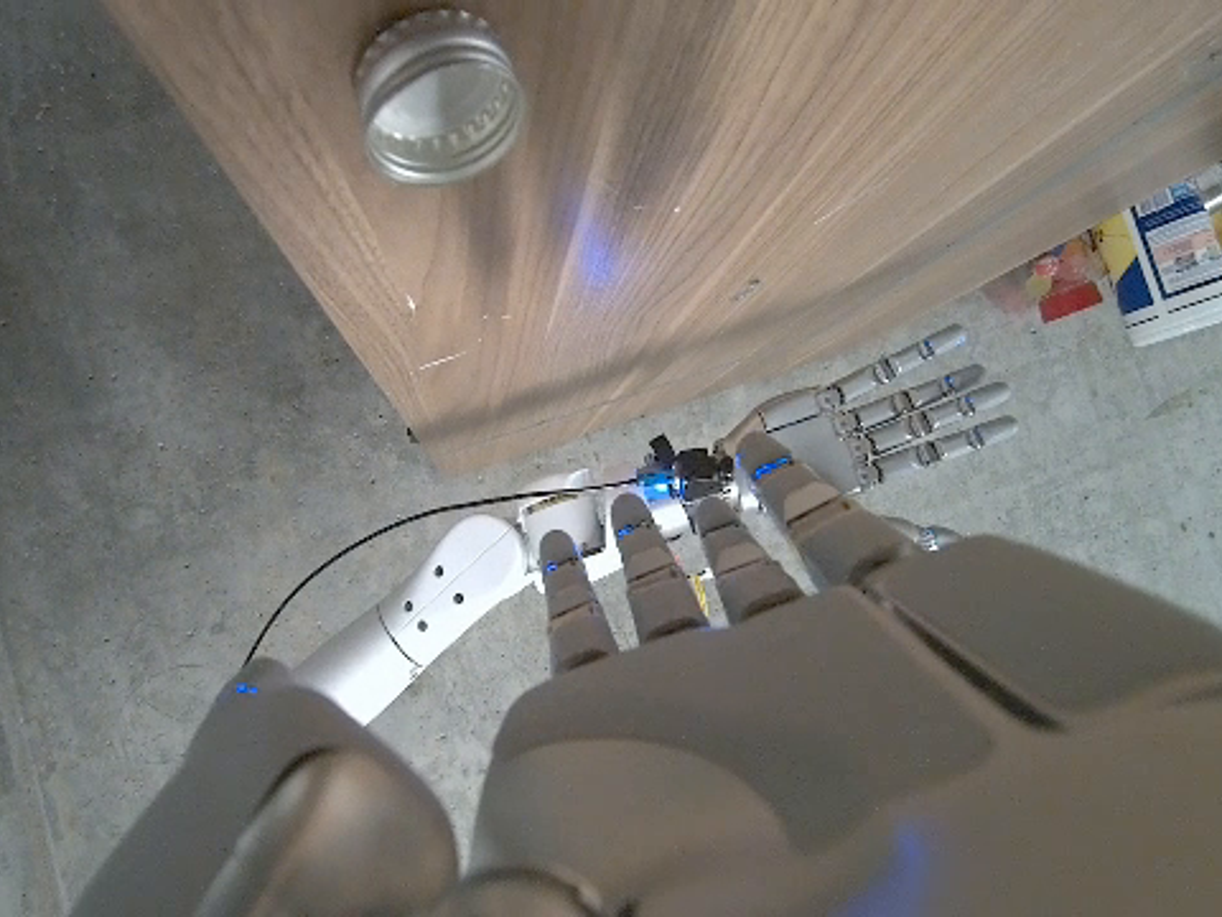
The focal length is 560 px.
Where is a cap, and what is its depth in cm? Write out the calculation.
Location: (439, 103)
Endpoints: (360, 109), (521, 84)
Span in pixels = √((521 − 360)² + (109 − 84)²) = 163 px
True span ≈ 3.6 cm
Depth = focal length × true span / span in pixels = 560 × 3.6 / 163 = 12.4 cm
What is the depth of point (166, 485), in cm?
82.2
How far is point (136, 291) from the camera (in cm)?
82.9
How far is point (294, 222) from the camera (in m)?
0.173
